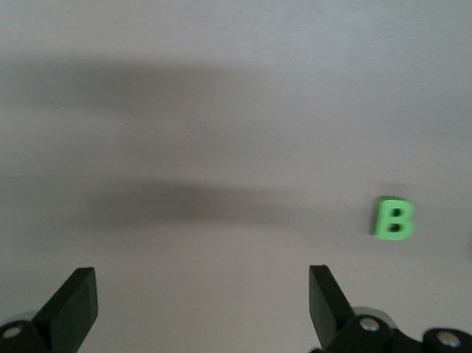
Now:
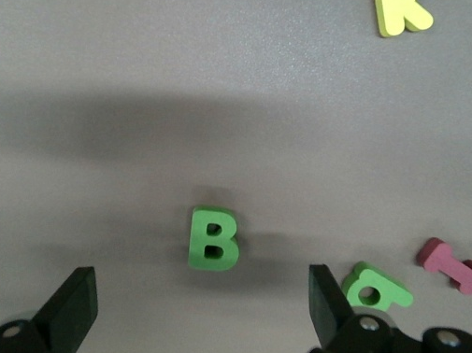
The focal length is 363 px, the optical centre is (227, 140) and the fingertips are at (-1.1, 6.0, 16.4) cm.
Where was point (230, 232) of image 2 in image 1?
[408, 213]
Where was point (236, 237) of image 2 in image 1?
[411, 216]
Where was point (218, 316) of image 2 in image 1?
[390, 270]
